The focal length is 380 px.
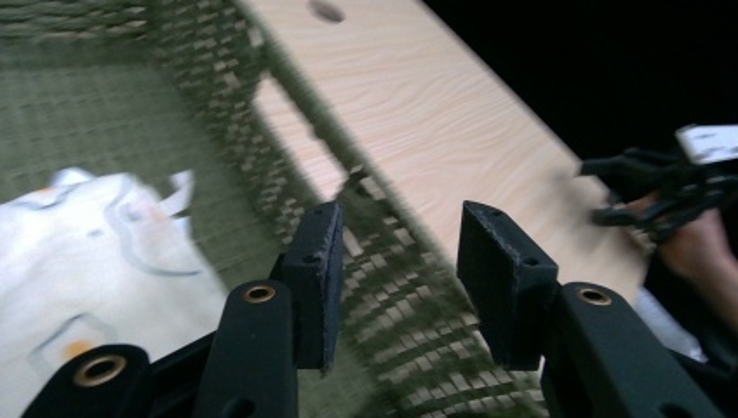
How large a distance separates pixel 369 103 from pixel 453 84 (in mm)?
187

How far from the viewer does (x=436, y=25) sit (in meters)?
0.641

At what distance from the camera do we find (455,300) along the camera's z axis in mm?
166

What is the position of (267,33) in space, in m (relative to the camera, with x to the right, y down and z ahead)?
(-0.052, -0.090, 0.193)

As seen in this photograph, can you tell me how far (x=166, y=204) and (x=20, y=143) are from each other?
0.283 ft

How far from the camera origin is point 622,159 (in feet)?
1.553

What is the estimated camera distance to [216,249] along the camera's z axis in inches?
9.35

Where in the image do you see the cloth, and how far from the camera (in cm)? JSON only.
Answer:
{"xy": [96, 253], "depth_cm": 19.0}

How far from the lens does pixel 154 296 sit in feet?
0.631

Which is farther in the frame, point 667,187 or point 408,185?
point 667,187

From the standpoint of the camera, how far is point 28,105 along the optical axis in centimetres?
23.3

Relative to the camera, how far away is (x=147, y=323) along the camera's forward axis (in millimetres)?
186

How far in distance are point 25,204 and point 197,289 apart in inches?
3.61

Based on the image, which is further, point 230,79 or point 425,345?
point 230,79

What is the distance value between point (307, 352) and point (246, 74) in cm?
18.8

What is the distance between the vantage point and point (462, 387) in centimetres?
18.2

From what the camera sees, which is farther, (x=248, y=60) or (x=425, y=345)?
(x=248, y=60)

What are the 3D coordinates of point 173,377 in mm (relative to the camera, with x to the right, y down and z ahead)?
(-32, 28, 61)
